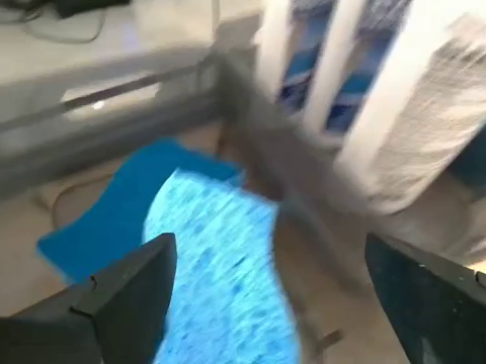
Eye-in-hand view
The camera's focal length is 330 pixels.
The fingertips would draw level with the blue sponge at pixel (215, 264) after a forward move of 4 cm.
Laterally, the blue sponge at pixel (215, 264) lies away from the gripper tips by 2 cm to the left.
